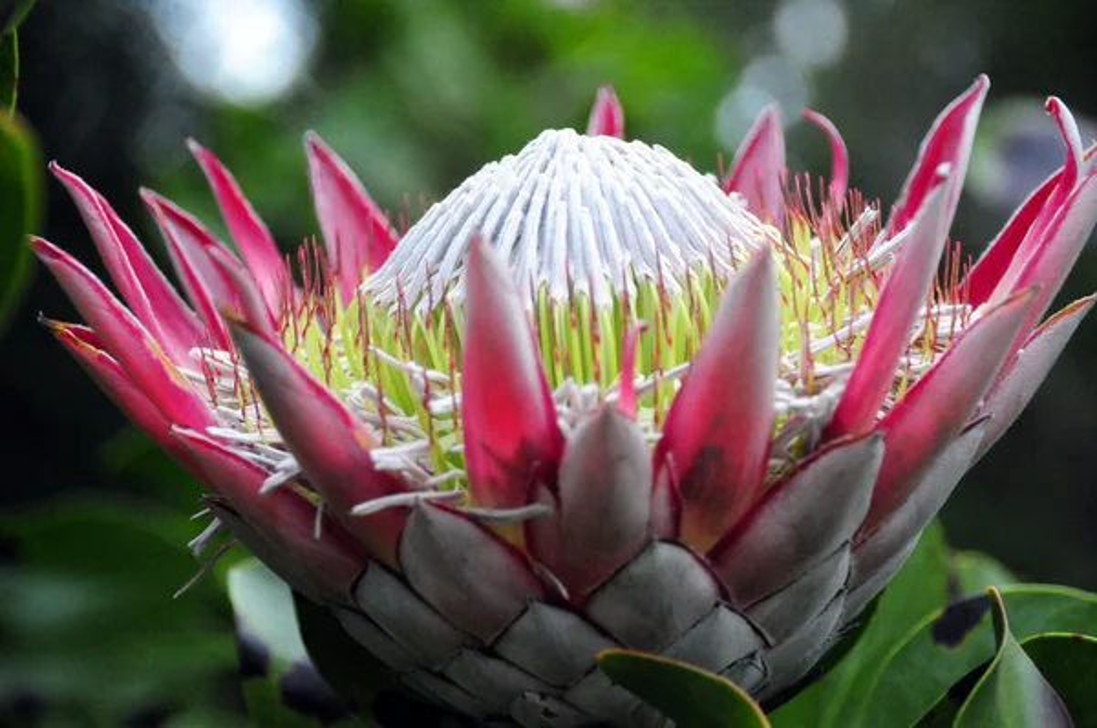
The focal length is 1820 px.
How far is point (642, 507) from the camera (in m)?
0.233
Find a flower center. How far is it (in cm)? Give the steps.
Location: (596, 300)
Edge pixels: (213, 355), (953, 256)
Size in pixels = sqrt((953 - 213)^2 + (355 - 256)^2) = 747 px
Actual size: about 11.4 cm
Distance = focal length * actual size / size in pixels = 1820 * 11.4 / 747 = 27.8 cm
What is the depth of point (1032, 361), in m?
0.261
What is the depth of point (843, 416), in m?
0.242
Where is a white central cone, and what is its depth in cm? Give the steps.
Location: (575, 222)
Edge pixels: (366, 284), (772, 229)
Size in pixels = sqrt((772 - 366)^2 + (284 - 229)^2) = 410 px
Actual size: about 6.4 cm
Distance = focal length * actual size / size in pixels = 1820 * 6.4 / 410 = 28.4 cm
